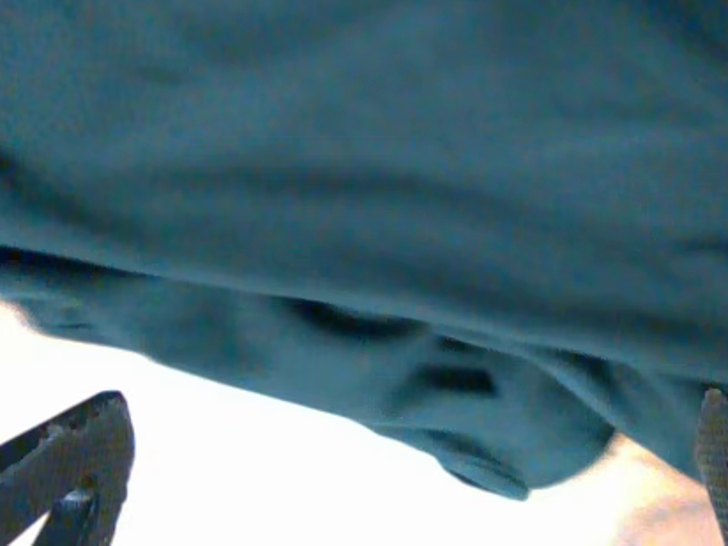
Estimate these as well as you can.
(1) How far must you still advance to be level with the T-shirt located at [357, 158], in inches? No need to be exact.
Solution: 7 inches
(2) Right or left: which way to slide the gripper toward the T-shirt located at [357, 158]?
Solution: Left
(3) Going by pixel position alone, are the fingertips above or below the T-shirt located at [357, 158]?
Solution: Below
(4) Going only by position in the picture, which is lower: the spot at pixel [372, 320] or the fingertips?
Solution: The fingertips
